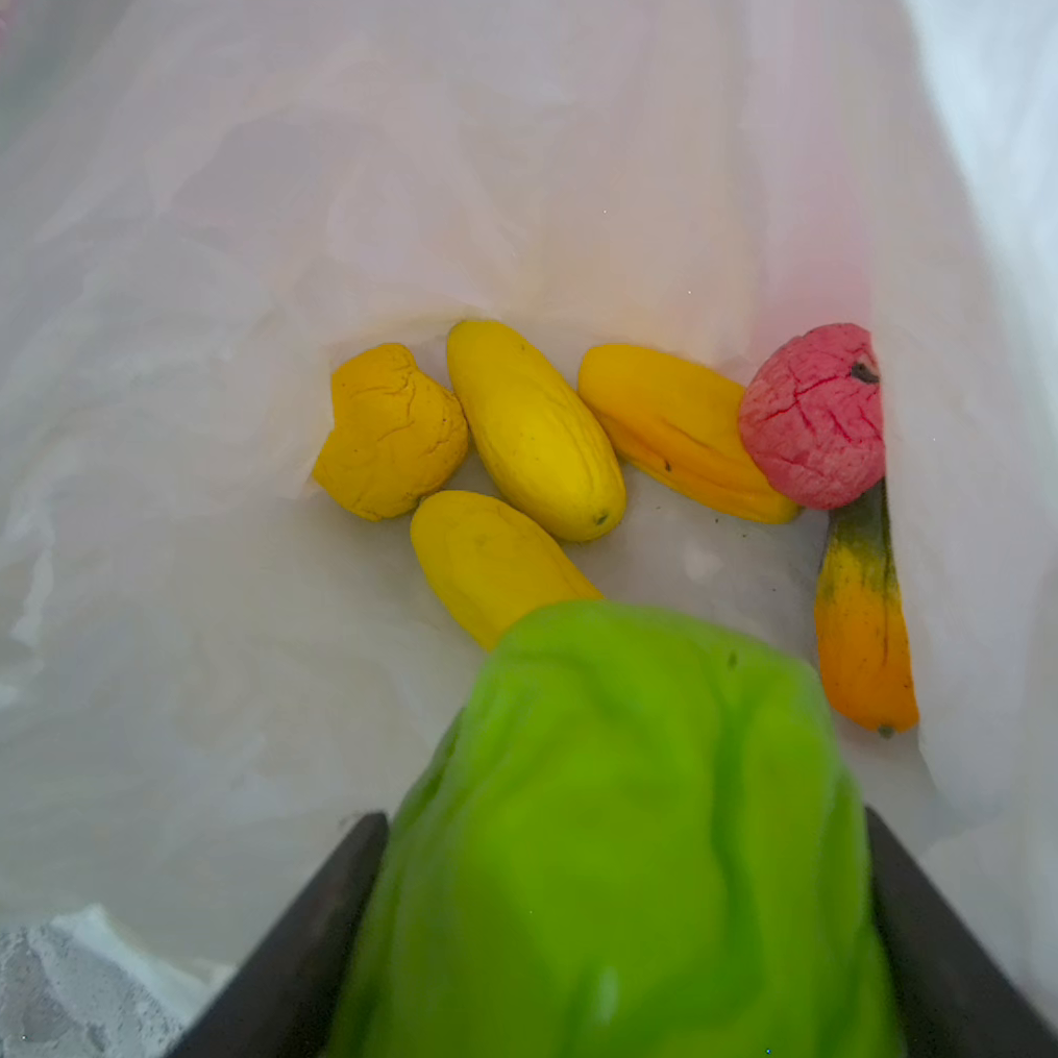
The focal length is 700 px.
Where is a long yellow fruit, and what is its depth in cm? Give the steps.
Pixel: (661, 402)
Edge pixels: (666, 485), (721, 376)
Apparent size = sqrt((721 - 666)^2 + (485 - 376)^2) = 122 px
Real size: about 5.5 cm
Distance from the camera = focal length * real size / apparent size = 700 * 5.5 / 122 = 31.6 cm
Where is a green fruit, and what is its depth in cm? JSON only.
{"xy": [620, 924], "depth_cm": 6.3}
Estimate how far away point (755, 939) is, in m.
0.066
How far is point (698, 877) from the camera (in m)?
0.068
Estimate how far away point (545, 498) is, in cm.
30.8
